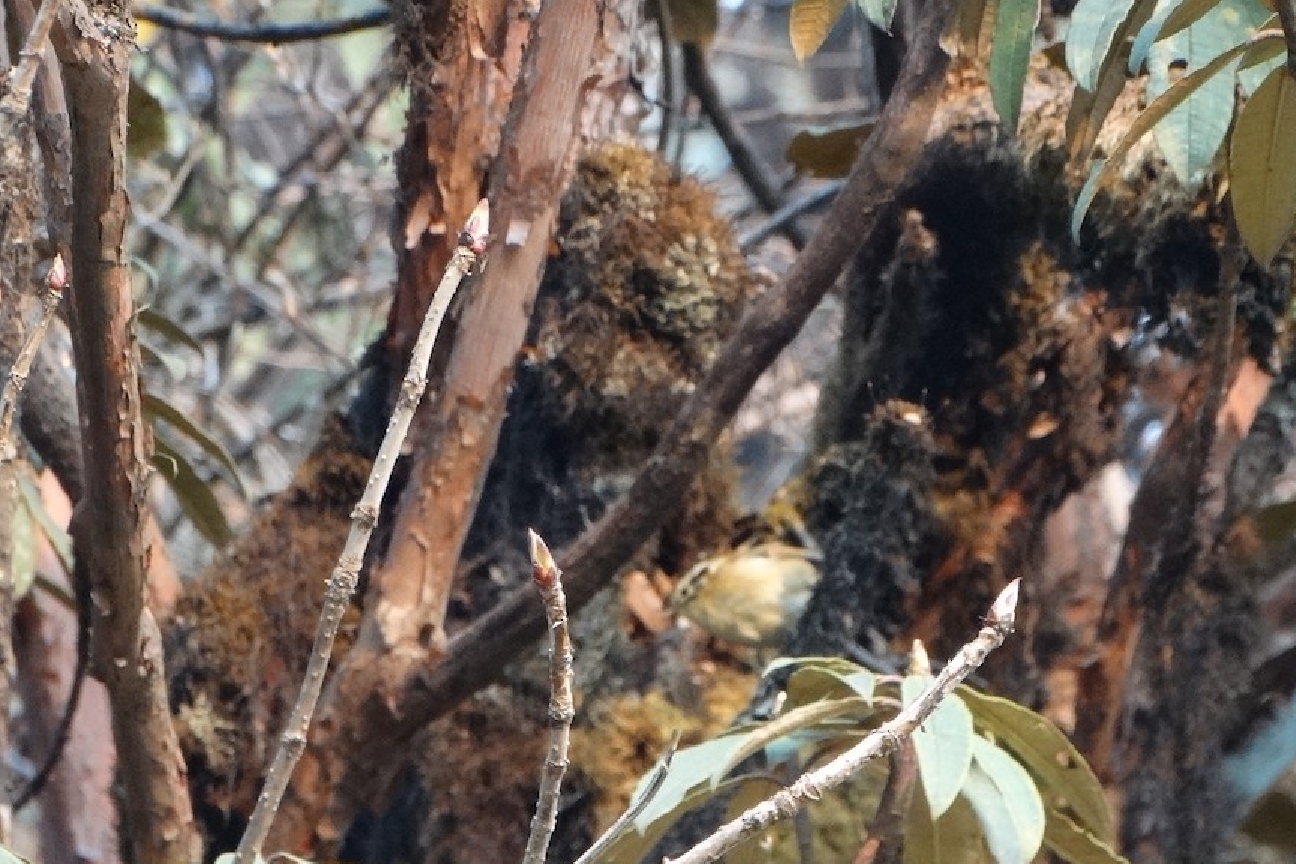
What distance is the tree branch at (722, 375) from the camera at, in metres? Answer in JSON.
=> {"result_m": 1.42}
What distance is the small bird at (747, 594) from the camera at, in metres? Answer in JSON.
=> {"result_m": 1.69}
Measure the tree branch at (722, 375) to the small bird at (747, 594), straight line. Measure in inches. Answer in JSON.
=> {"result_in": 12}
